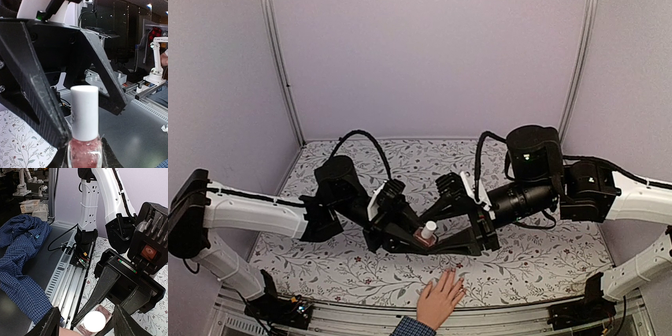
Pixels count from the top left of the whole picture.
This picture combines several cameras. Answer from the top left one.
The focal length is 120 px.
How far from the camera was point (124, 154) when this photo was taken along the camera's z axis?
0.34 metres

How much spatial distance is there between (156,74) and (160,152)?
2.046 ft

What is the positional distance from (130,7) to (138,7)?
1.296ft

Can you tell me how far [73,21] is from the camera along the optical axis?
64.1 cm

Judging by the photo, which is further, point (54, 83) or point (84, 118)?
point (54, 83)

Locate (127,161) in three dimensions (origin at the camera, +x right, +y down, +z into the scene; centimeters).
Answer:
(14.0, 25.1, 31.3)

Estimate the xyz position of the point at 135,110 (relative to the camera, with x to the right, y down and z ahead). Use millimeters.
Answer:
(264, 137, 562)

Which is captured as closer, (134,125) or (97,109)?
(97,109)

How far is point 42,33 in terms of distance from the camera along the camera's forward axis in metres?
0.09

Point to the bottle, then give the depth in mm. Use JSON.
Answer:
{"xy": [84, 154], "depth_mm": 61}

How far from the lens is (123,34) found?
3.80 meters

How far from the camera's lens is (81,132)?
6.2 centimetres

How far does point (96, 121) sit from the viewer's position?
0.06 metres

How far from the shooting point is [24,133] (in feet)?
1.39

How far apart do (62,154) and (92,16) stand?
0.74 meters

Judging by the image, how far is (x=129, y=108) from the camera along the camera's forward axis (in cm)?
58.4

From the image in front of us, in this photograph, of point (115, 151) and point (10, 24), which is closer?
point (10, 24)

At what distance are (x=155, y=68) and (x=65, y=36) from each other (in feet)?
2.93
